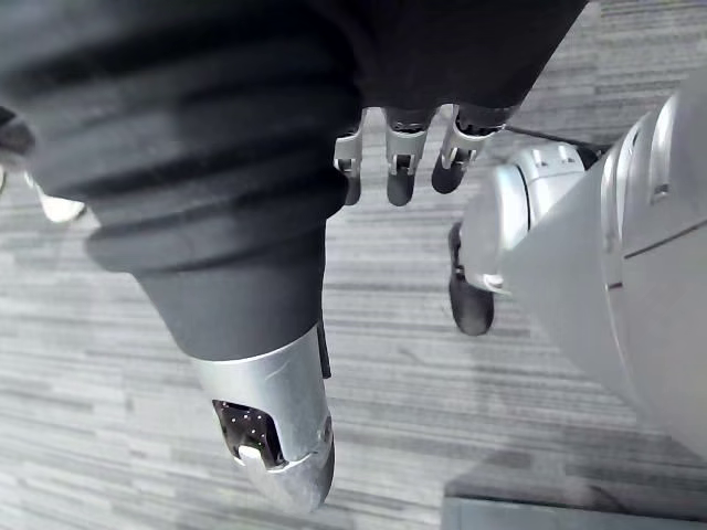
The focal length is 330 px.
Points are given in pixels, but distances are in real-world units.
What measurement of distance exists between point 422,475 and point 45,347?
3.352 feet

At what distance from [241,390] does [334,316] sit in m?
0.61

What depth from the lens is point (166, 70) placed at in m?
0.04

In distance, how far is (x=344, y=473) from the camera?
26.91 inches

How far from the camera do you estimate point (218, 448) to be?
76.7 cm

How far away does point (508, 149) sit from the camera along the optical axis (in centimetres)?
56.5

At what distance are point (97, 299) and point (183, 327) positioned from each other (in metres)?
0.98

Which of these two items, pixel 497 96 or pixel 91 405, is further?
pixel 91 405

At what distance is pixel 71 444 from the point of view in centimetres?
90.6

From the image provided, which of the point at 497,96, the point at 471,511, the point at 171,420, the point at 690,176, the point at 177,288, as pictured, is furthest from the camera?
the point at 171,420

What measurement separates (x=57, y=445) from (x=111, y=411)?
248 millimetres

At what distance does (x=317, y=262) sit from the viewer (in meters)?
0.07

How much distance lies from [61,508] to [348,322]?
1036 millimetres

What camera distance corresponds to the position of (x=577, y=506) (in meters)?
0.57

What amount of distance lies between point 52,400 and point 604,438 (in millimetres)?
1293

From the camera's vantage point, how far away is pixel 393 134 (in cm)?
12.8

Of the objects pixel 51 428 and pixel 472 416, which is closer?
pixel 472 416

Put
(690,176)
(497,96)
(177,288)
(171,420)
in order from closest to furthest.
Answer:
(177,288) → (690,176) → (497,96) → (171,420)

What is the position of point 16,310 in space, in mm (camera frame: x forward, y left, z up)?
(939, 932, -97)

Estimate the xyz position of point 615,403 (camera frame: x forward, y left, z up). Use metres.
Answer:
(0.542, -0.442, -0.207)

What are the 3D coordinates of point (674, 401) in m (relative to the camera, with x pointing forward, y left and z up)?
(0.095, -0.096, -0.036)

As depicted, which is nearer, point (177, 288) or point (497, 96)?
point (177, 288)

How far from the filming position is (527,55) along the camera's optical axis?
84 mm
